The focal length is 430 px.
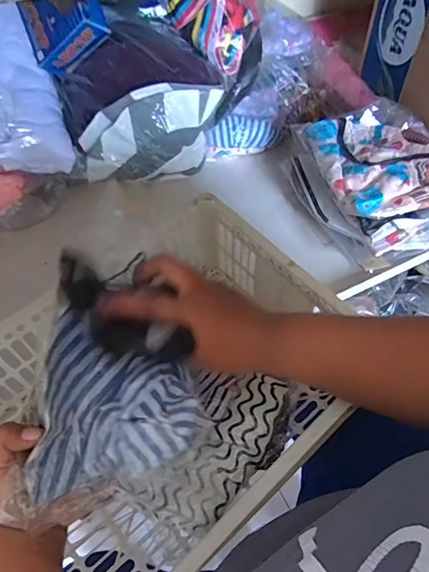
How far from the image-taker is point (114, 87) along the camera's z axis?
69.2cm

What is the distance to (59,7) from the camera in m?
0.655

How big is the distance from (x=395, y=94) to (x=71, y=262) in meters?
0.740

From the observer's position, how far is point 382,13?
79.1 cm

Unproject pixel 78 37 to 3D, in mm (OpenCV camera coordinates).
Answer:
(-187, -345, 674)

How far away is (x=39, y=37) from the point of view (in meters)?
0.697

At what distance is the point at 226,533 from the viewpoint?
1.098 feet

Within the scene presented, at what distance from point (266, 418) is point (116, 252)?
243mm

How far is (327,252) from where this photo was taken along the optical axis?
699mm

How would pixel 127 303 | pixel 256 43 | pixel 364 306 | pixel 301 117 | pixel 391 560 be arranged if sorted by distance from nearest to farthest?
pixel 391 560, pixel 127 303, pixel 256 43, pixel 301 117, pixel 364 306

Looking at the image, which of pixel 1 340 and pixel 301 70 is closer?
pixel 1 340

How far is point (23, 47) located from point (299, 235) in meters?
0.493

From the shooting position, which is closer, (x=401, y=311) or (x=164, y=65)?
(x=164, y=65)

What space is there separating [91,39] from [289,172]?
353mm

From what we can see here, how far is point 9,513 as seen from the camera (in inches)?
11.57

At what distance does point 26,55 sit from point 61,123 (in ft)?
0.333

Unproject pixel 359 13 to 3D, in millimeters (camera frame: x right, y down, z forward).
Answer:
(321, -589, 984)

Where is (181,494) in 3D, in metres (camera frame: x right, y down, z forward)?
(-0.035, 0.226, 0.442)

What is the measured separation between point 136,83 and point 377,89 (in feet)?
1.575

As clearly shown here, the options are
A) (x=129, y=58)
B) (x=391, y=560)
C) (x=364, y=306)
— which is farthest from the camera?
(x=364, y=306)

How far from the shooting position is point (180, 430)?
1.104ft

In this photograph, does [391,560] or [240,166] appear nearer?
[391,560]

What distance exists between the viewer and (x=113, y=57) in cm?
68.2
